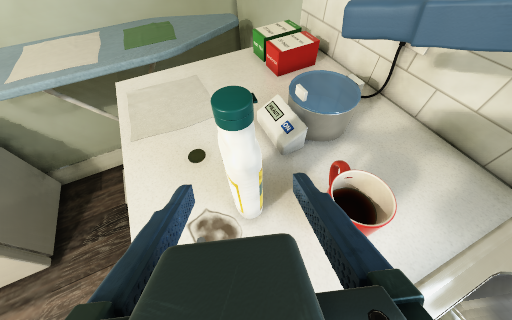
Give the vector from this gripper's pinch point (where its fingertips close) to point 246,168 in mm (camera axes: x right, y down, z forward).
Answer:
(0, -14, 51)

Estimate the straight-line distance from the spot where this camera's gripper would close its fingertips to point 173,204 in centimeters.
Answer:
5.6

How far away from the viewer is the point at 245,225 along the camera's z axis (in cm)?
33.4

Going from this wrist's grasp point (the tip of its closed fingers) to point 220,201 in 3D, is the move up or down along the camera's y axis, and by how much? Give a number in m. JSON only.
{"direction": "down", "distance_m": 0.051}

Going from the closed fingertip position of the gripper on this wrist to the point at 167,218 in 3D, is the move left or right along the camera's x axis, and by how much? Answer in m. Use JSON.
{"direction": "left", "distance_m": 0.041}

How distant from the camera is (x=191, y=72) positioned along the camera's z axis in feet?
1.995

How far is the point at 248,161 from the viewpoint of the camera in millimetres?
215

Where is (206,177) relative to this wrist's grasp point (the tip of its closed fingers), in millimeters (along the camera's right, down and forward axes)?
(-85, 11, 224)

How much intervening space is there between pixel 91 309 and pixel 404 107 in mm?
598

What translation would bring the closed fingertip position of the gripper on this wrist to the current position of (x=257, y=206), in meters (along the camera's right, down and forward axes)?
(0.012, 0.047, 0.138)

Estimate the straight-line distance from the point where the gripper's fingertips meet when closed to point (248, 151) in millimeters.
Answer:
55

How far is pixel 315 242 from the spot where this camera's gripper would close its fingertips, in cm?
20.8

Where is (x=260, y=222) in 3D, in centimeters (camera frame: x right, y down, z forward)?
(0.7, 10.3, 33.6)

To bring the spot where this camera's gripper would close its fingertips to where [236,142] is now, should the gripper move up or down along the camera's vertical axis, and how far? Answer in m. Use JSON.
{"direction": "up", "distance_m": 0.041}

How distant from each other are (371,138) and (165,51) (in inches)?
29.78

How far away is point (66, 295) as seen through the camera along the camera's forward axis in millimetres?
1062

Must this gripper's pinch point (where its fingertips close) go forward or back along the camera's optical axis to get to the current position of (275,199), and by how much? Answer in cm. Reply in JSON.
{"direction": "forward", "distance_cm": 19.2}

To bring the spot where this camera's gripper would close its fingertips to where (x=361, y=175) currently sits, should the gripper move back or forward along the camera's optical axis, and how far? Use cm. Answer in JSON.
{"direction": "forward", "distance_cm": 11.3}

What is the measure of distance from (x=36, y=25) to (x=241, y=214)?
122.7 centimetres

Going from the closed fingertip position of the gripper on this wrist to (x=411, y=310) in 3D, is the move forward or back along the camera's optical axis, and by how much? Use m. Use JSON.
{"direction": "back", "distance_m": 0.107}
